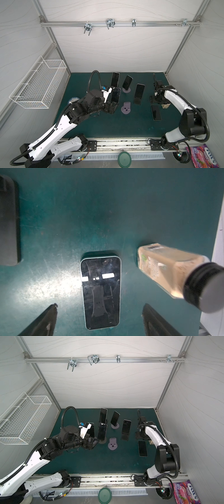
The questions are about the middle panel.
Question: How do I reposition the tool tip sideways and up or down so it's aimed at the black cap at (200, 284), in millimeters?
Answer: 87 millimeters right, 27 millimeters up.

